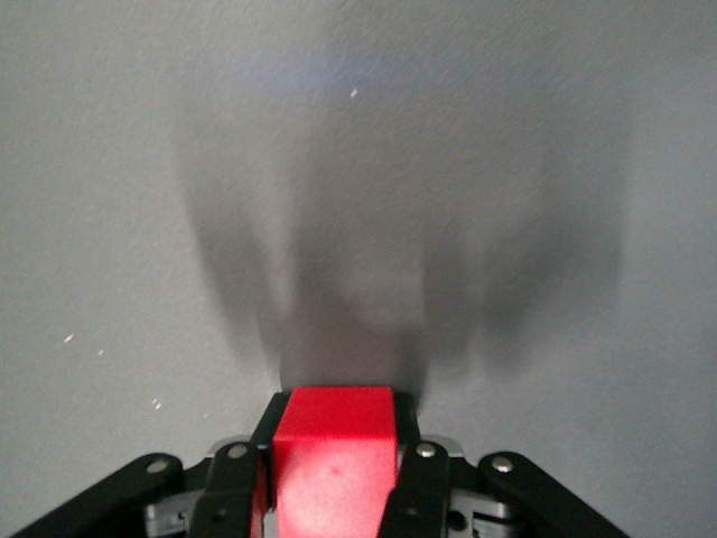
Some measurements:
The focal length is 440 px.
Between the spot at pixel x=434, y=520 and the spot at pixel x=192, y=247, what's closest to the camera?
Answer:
the spot at pixel x=434, y=520
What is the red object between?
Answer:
The black gripper fingers
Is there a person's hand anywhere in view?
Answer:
No, there is no hand in view.
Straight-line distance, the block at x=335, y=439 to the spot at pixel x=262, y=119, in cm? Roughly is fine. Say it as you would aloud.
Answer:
ten centimetres
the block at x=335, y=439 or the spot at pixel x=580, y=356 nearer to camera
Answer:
the block at x=335, y=439
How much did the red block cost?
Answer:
Can't tell from the photo
